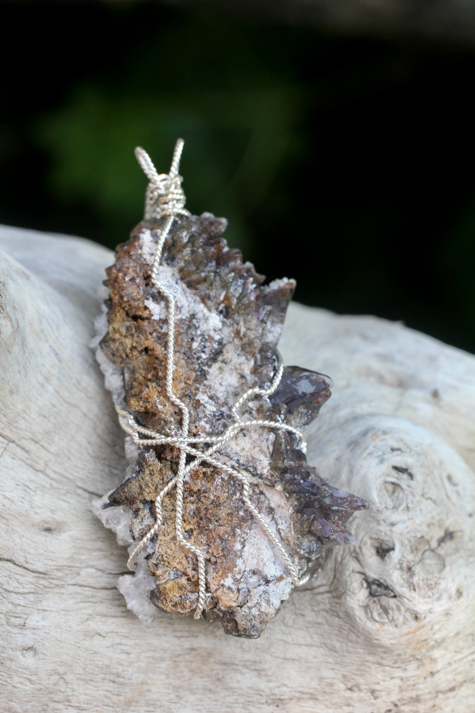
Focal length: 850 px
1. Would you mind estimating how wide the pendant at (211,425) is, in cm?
2.6
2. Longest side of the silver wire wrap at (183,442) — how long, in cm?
5.8
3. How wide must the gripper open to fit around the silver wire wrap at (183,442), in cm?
2.1
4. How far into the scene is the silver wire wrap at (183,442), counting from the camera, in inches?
4.0
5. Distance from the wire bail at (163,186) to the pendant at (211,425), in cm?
3.4
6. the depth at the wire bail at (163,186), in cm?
11.6
